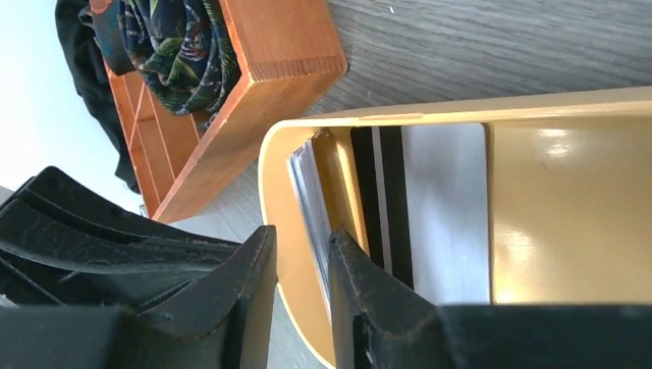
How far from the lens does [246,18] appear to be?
17.4 cm

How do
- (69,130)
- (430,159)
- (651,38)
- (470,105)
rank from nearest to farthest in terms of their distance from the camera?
(651,38) < (470,105) < (430,159) < (69,130)

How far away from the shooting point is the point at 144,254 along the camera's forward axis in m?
0.193

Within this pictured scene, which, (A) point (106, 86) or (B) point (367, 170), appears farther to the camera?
(A) point (106, 86)

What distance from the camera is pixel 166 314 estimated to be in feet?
0.233

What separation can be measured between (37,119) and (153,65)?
57.4cm

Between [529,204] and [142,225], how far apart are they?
166 mm

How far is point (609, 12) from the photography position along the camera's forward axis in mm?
105

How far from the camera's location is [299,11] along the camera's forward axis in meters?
0.187

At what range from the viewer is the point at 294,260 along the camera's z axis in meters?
0.201

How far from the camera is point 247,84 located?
172 millimetres

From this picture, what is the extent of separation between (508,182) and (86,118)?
71.6cm

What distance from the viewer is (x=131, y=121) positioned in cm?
47.2

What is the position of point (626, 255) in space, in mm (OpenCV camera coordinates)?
(77, 18, 115)

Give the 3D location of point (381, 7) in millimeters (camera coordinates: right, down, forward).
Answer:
(21, -67, 168)

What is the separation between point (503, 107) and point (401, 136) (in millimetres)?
45

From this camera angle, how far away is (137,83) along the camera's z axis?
0.391 m

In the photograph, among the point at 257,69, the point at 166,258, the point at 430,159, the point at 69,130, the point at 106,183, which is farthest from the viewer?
the point at 106,183

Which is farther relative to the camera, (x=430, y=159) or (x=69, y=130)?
(x=69, y=130)

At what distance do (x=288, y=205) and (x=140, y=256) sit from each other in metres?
0.070

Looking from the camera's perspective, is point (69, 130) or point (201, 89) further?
point (69, 130)

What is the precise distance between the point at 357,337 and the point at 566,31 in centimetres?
9.7

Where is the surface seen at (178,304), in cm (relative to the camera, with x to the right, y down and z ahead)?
(-2.7, 2.2, 8.0)
